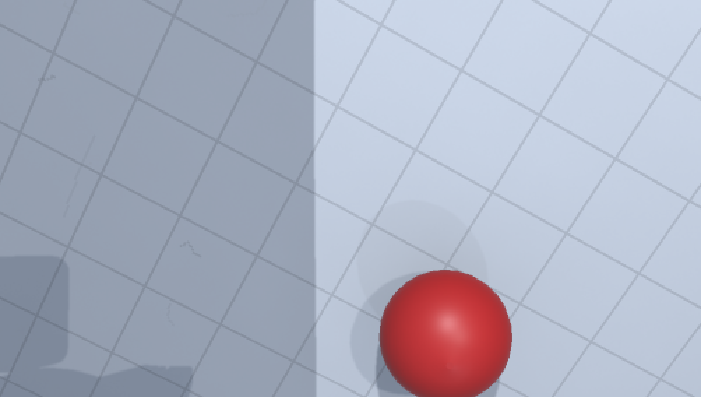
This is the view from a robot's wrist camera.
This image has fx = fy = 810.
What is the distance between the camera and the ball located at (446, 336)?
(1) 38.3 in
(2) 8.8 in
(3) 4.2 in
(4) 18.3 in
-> (2)
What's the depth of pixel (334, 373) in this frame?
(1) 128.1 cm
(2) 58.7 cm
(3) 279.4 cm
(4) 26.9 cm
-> (4)
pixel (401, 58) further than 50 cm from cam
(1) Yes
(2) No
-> (2)
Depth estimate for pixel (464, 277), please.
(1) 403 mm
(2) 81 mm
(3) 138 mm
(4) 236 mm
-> (4)
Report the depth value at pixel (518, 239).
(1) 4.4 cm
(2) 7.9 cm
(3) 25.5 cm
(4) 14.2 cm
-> (3)
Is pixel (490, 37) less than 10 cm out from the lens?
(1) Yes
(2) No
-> (2)
